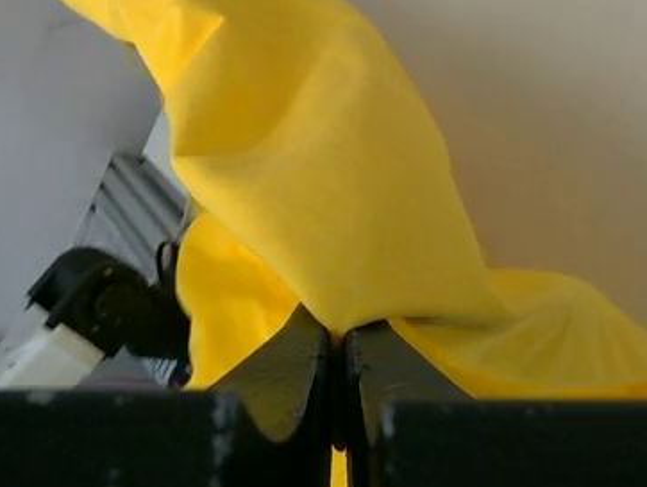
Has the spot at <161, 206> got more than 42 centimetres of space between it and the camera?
Yep.
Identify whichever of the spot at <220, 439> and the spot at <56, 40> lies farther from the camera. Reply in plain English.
Seen from the camera, of the spot at <220, 439> and the spot at <56, 40> the further one is the spot at <56, 40>.
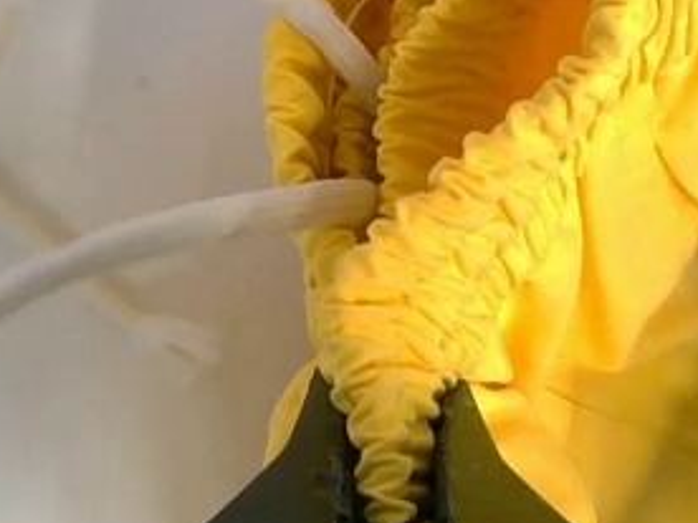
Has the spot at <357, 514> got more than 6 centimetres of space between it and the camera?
Yep.
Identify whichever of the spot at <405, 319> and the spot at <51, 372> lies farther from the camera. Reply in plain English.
Seen from the camera, of the spot at <405, 319> and the spot at <51, 372> the further one is the spot at <51, 372>.
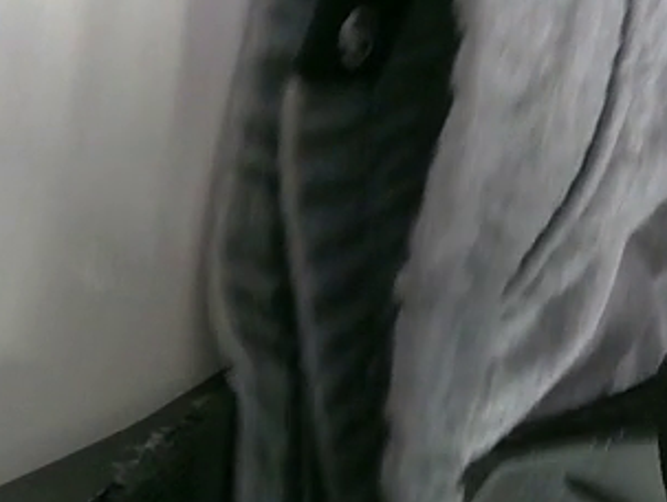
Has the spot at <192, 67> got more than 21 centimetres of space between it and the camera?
Nope.
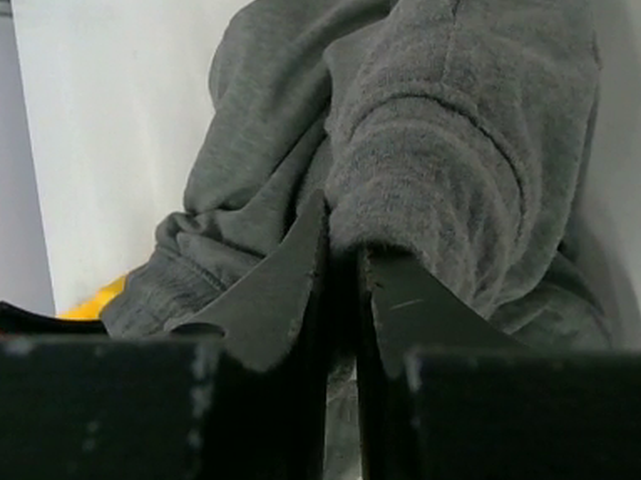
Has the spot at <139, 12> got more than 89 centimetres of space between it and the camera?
Nope.
